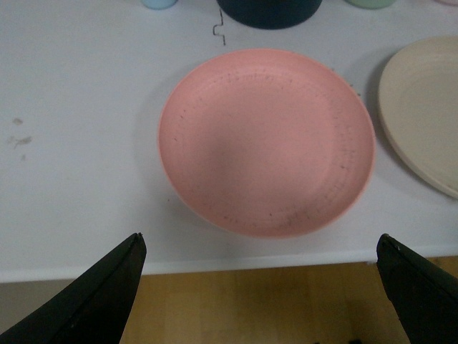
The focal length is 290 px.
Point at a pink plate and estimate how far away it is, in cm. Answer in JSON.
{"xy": [268, 141], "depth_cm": 32.5}
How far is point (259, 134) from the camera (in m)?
0.328
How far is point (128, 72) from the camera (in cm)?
37.0
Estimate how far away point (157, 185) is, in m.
0.308
